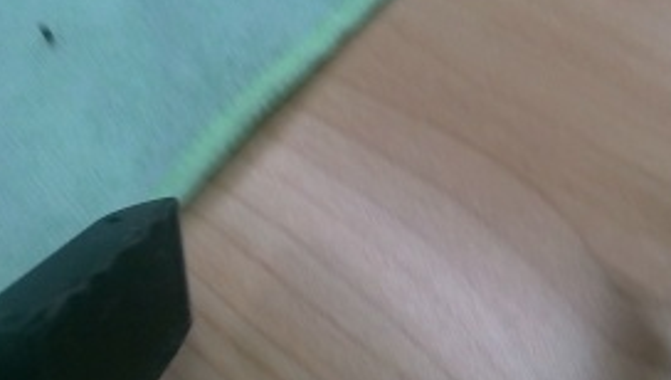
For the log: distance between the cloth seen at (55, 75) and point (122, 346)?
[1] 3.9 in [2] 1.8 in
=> [1] 3.9 in
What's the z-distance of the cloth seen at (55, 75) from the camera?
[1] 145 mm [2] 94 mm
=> [1] 145 mm
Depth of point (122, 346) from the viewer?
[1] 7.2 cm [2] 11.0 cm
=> [1] 7.2 cm
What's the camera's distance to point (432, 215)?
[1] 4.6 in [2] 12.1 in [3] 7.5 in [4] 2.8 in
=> [1] 4.6 in
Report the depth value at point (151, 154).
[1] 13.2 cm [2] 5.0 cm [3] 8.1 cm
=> [1] 13.2 cm
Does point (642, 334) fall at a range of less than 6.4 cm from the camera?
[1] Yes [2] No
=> [2] No
